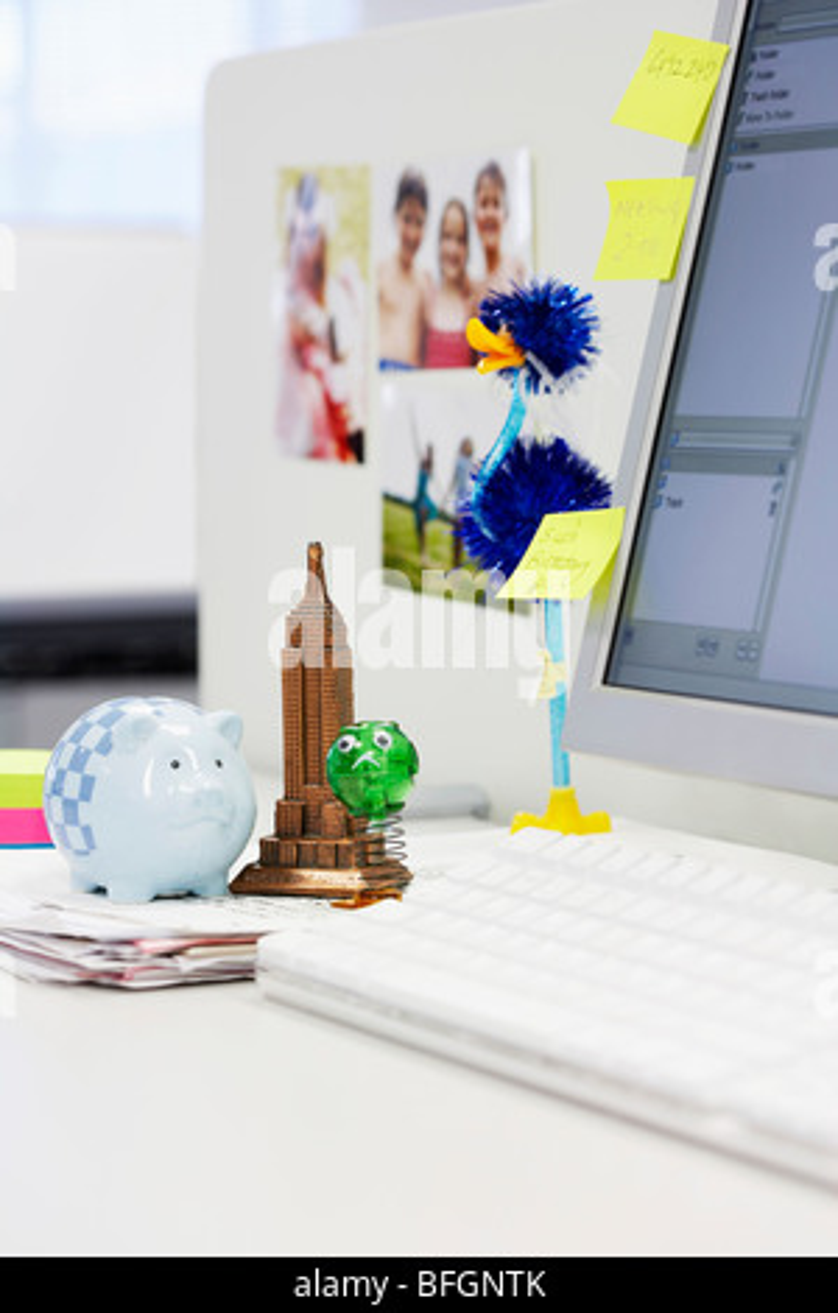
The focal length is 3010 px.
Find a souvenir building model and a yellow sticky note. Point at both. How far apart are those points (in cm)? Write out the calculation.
Souvenir building model: pixel (308, 794), depth ≈ 150.6 cm
Yellow sticky note: pixel (568, 557), depth ≈ 153.5 cm
Gap in the image plane ≈ 17.8 cm
Depth gap = 153.5 - 150.6 = 2.9 cm
Total distance = √(gap in the image plane² + depth gap²) = √(17.8² + 2.9²) = 18.0 cm
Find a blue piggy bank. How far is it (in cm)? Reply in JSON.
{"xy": [149, 800], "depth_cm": 144.7}
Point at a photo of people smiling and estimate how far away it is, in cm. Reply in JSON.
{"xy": [448, 252], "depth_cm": 185.9}
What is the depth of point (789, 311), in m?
1.440
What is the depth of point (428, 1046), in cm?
124.5
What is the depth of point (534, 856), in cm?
139.6
